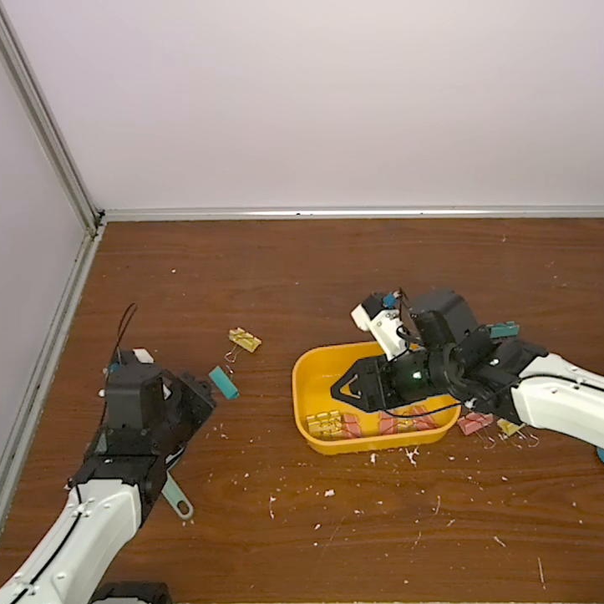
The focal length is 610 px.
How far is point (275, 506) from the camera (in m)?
0.862
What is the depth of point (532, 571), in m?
0.805
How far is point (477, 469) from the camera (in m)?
0.899
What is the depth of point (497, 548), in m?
0.824
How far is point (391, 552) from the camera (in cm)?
82.1
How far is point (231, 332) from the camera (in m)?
1.039
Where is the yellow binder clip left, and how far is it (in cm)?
(241, 340), 102.6 cm
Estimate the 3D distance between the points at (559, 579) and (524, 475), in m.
0.143
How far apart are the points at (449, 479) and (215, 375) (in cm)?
38.0
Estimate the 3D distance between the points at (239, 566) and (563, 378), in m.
0.524
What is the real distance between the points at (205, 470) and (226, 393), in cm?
11.7
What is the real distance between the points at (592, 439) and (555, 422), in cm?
3.7
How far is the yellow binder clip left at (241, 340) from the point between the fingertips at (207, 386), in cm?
14.5
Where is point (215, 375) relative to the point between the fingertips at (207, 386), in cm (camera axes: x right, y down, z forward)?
0.7, -1.2, 2.3
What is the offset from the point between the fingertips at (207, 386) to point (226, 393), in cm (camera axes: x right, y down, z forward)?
2.6, 1.4, 1.2
